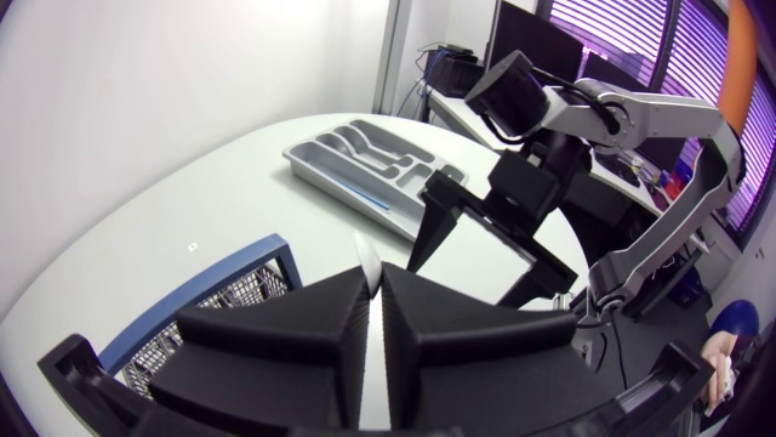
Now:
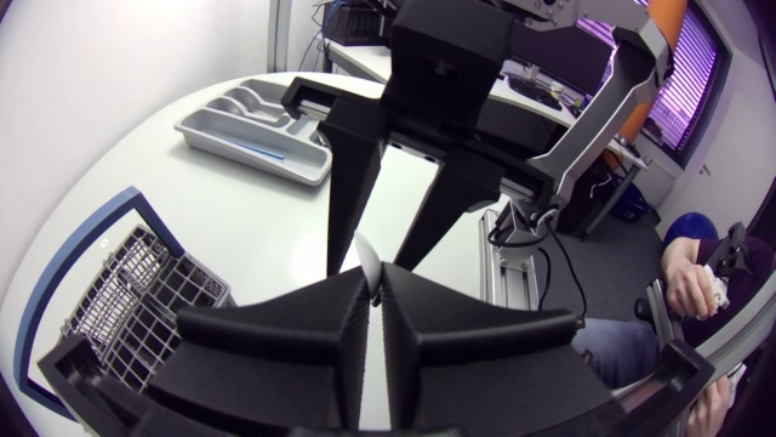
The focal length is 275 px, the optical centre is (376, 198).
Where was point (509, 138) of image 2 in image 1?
[586, 209]
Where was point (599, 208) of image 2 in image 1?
[658, 290]
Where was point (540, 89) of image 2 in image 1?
[622, 163]
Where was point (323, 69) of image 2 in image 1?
[421, 116]
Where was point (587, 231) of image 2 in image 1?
[642, 312]
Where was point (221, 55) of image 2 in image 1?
[327, 85]
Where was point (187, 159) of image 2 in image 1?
[290, 186]
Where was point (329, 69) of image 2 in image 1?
[426, 116]
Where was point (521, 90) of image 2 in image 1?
[606, 164]
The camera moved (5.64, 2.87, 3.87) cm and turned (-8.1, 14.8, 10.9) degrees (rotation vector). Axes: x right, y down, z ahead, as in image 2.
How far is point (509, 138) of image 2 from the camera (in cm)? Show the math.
Match in image 1: (586, 209)
Lens distortion: too large to triangulate
Estimated depth ≈ 203.8 cm
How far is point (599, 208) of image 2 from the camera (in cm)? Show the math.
Match in image 1: (658, 290)
Lens distortion: too large to triangulate
Estimated depth ≈ 138.9 cm
